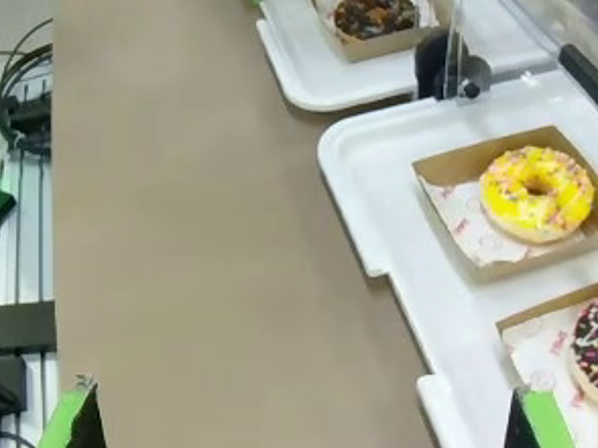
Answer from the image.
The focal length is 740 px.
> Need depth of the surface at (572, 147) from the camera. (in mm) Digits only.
625
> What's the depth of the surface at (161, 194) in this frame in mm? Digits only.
683
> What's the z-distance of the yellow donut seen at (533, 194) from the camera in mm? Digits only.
604
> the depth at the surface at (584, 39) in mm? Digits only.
468
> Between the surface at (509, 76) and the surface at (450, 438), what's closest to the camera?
surface at (450, 438)
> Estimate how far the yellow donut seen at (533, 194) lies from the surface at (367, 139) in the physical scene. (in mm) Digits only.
164
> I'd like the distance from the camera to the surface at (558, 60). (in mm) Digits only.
458
